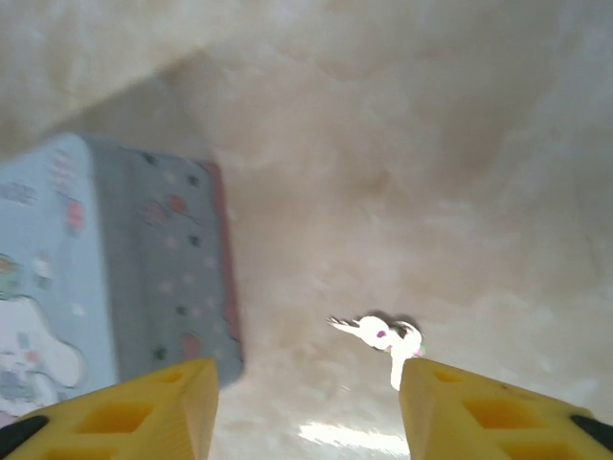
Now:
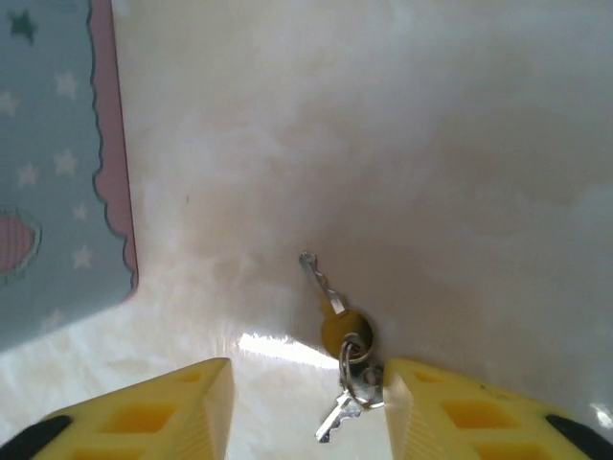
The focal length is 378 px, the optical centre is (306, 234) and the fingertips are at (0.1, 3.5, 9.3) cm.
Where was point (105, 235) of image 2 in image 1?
[228, 340]
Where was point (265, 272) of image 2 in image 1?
[326, 353]
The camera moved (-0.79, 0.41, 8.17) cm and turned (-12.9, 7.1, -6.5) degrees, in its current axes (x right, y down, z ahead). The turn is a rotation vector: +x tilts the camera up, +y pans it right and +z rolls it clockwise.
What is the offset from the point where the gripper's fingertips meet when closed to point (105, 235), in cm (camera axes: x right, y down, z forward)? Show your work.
Same point in image 1: (228, 340)
Lens distortion: small
Without the rotation = (228, 340) rotated by (12.9, -7.1, 6.5) degrees = (174, 242)
Shift in x = 174 - 105 = 69 px
Pixels from centre = 174 - 306 = -132 px
Depth = (focal length × move right - pixels from centre × move ahead) / shift = (378 × (-0.79) - (-132) × 8.17) / 69 = (-298.62 - (-1078.44)) / 69 = 779.82 / 69 = 11.3 cm
Right of the camera = (x - centre x) × depth / focal length = (105 - 306) × 11.3 / 378 = -6.0 cm
Down from the camera = (y - centre y) × depth / focal length = (235 - 234) × 11.3 / 378 = 0.0 cm
From the fingertips = (right, down, depth) - fingertips = (-6.0, 0.0, 11.3) - (0.1, 3.5, 9.3) = (-6.1, -3.5, 2.0) cm
Between the fingers? no
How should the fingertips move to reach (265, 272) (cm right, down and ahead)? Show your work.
Same point in image 1: (326, 353)
Lens distortion: small
Without the rotation = (326, 353) rotated by (12.9, -7.1, 6.5) degrees = (271, 263)
Shift in y = 263 - 272 = -9 px, too small to triangulate
Estimated depth ≈ 10.4 cm
Right of the camera = (x - centre x) × depth / focal length = (265 - 306) × 10.4 / 378 = -1.1 cm
Down from the camera = (y - centre y) × depth / focal length = (272 - 234) × 10.4 / 378 = 1.0 cm
From the fingertips = (right, down, depth) - fingertips = (-1.1, 1.0, 10.4) - (0.1, 3.5, 9.3) = (-1.2, -2.5, 1.1) cm
Between the fingers? no
